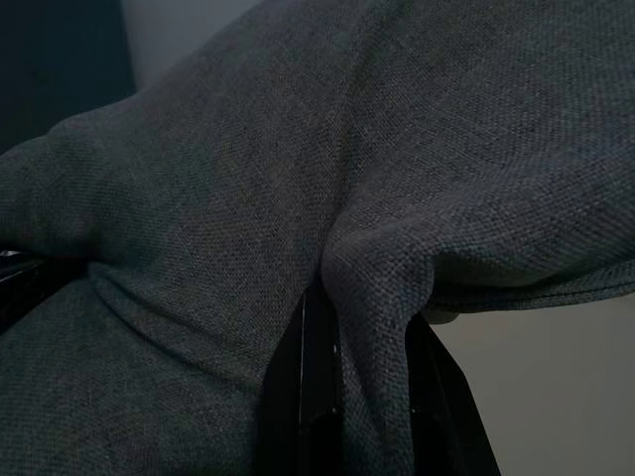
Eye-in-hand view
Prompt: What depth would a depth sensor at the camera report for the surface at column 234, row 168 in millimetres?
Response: 106 millimetres

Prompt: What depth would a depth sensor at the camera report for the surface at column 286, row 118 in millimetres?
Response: 109 millimetres

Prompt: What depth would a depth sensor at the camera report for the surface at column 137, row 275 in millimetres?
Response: 106 millimetres

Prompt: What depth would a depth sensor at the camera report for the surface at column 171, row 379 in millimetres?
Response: 95 millimetres

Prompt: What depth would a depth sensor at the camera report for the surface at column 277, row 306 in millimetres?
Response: 98 millimetres

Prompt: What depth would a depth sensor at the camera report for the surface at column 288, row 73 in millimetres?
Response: 113 millimetres

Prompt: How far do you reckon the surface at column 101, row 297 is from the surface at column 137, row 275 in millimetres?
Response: 17 millimetres

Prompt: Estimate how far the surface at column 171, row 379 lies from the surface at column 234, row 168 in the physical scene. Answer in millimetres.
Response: 54 millimetres

